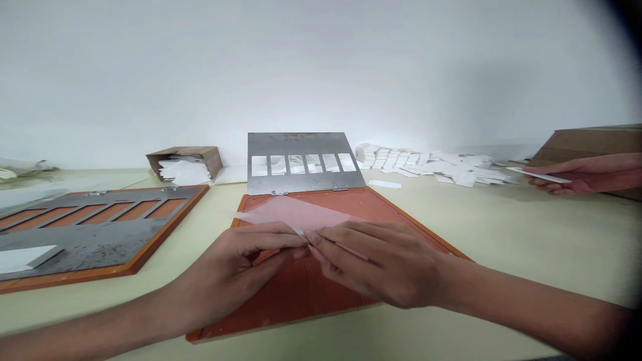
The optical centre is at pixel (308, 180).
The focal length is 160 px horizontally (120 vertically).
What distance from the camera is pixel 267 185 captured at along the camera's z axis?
0.365 m

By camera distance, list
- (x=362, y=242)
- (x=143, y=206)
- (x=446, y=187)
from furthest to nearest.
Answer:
(x=446, y=187)
(x=143, y=206)
(x=362, y=242)

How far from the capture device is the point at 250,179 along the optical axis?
36.7cm

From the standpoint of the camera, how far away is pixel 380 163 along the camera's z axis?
58.7cm

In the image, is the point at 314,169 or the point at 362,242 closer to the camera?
the point at 362,242

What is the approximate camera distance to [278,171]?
0.503 meters

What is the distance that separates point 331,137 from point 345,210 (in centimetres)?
29.6

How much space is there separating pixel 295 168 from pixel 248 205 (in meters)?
0.225

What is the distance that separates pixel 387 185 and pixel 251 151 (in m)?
0.387

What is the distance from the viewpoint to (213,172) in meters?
0.507

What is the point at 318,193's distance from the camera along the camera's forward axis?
368 millimetres

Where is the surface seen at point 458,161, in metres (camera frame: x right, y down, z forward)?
(0.546, -0.090, 0.575)

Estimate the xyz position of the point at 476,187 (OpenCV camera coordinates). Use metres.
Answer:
(0.468, 0.026, 0.440)

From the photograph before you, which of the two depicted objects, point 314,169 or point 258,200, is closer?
point 258,200

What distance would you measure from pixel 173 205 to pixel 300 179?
0.888 ft

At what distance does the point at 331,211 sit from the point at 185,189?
0.356 m

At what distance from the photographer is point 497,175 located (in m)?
0.486

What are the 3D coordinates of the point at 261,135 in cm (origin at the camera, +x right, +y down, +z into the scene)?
(-13.1, -16.6, 44.2)

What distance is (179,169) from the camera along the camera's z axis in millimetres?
444

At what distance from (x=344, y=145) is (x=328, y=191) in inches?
7.78

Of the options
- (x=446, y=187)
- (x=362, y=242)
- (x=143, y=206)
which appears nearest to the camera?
(x=362, y=242)

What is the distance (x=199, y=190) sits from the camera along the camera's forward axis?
37.5 cm

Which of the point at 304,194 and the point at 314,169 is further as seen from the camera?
the point at 314,169
